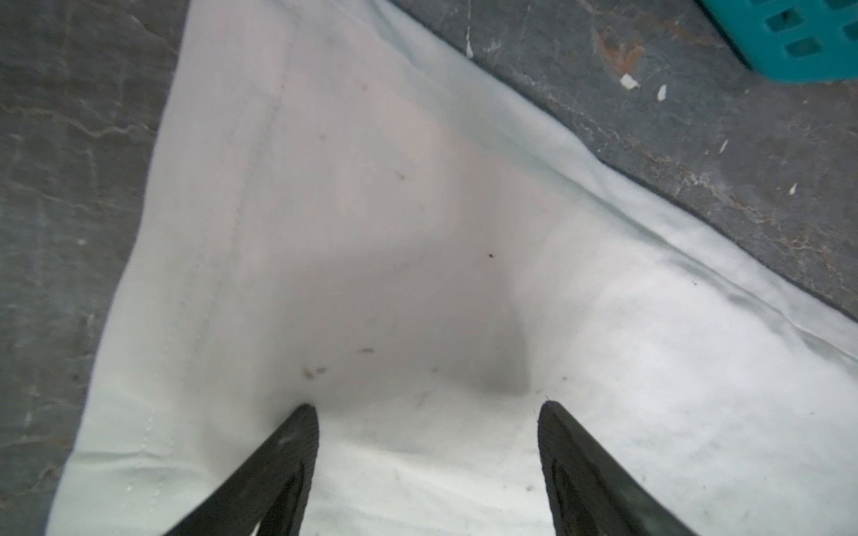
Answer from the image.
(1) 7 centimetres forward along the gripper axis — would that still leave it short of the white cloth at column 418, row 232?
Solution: No.
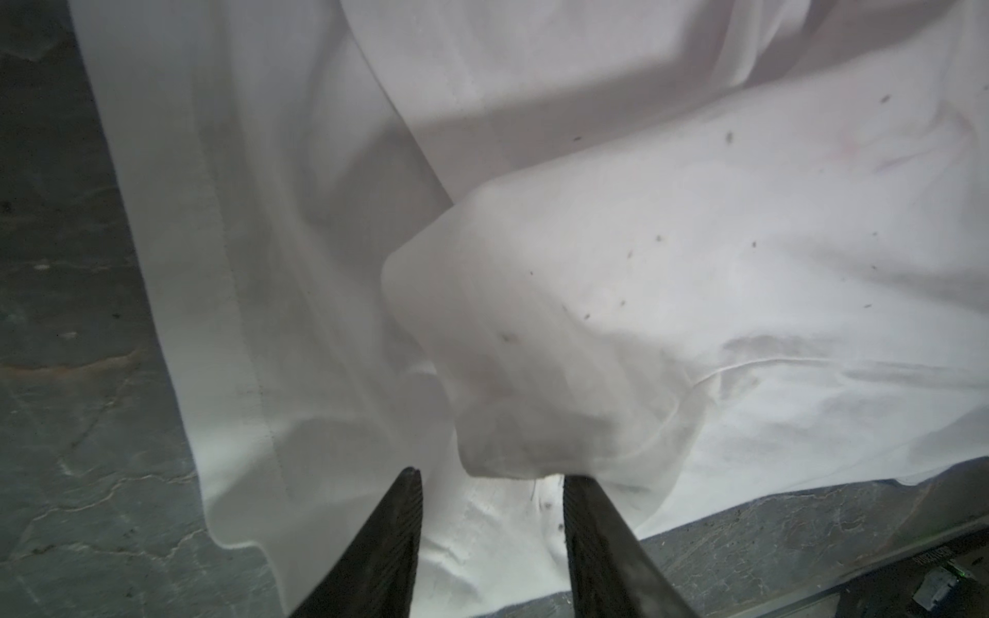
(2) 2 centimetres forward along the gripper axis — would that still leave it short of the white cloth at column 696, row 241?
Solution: Yes.
